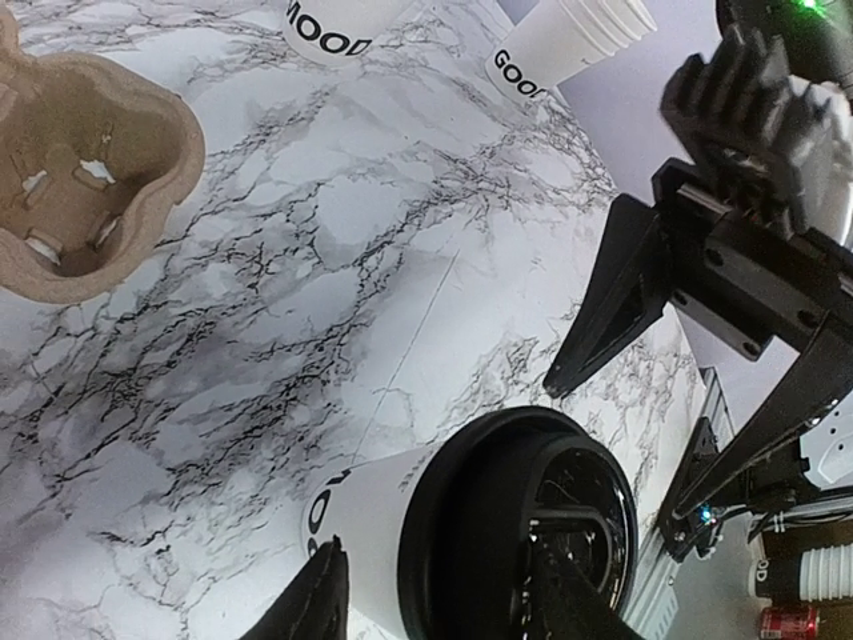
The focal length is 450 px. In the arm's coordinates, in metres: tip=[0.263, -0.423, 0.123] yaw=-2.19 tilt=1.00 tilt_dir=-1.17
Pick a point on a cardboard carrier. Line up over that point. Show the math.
Cardboard carrier: pixel (80, 187)
Spot straight below the gripper: (439, 563)
Gap right in the image ~ -0.117 m
Gap up in the image ~ 0.134 m
Image right, in the arm's axes = (cos(yaw), sin(yaw)) = (cos(-2.19), sin(-2.19)) = (-0.580, -0.814)
Image up, in the arm's axes = (-sin(yaw), cos(yaw)) = (0.814, -0.580)
Move = gap right * image right + gap up * image up = -0.117 * (-0.580, -0.814) + 0.134 * (0.814, -0.580) = (0.177, 0.018) m
New position = tip + move = (0.263, -0.423) + (0.177, 0.018) = (0.440, -0.405) m
Length of the move = sqrt(0.177**2 + 0.018**2) = 0.178 m
Lined up before the move (within 0.02 m)? 0.178 >= 0.02, so no
